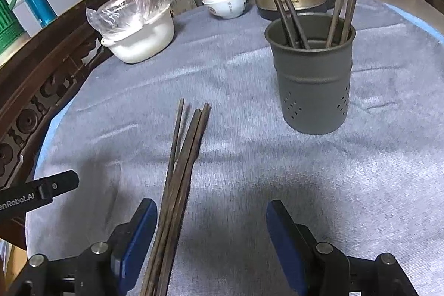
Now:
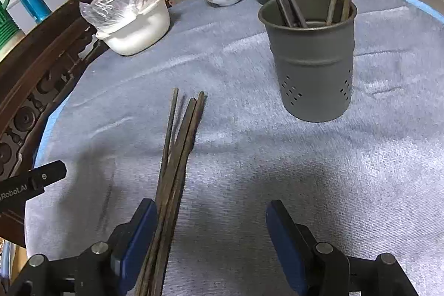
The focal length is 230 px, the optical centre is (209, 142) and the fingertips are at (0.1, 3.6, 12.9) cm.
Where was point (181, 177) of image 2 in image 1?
[186, 184]
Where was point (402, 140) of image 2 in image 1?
[394, 152]
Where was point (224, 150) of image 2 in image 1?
[228, 159]
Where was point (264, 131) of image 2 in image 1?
[265, 142]
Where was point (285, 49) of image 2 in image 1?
[288, 68]
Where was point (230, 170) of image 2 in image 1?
[233, 178]
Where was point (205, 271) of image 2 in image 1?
[209, 272]
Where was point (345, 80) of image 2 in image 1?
[343, 96]
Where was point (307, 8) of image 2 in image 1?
[309, 28]
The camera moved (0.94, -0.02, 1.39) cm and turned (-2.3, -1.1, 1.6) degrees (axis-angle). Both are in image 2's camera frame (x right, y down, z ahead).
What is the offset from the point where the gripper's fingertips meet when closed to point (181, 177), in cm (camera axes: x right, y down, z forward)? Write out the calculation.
Match in image 1: (186, 184)
Lens distortion: small
With the camera's turn undone = (186, 184) rotated by (2.3, 1.1, -1.6) degrees = (192, 175)
Parallax in x = 192 - 181 = 11 px
Pixels from centre = 192 - 209 = -17 px
Depth = (focal length * move right - pixels from centre * move ahead) / parallax = (230 * 0.94 - (-17) * 1.39) / 11 = (216.2 - (-23.63)) / 11 = 239.83 / 11 = 21.8 cm
Right of the camera = (x - centre x) * depth / focal length = (181 - 209) * 21.8 / 230 = -2.7 cm
Down from the camera = (y - centre y) * depth / focal length = (177 - 142) * 21.8 / 230 = 3.3 cm
From the fingertips = (right, down, depth) - fingertips = (-2.7, 3.3, 21.8) - (0.1, 3.6, 12.9) = (-2.8, -0.3, 8.9) cm
Between the fingers? no
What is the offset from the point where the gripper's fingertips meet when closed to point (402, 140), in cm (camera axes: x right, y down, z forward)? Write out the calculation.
Match in image 1: (394, 152)
Lens distortion: too large to triangulate
Estimated depth: about 15.4 cm
Right of the camera: about 17.6 cm
Down from the camera: about -0.1 cm
From the fingertips = (right, down, depth) - fingertips = (17.6, -0.1, 15.4) - (0.1, 3.6, 12.9) = (17.5, -3.7, 2.5) cm
Between the fingers? no
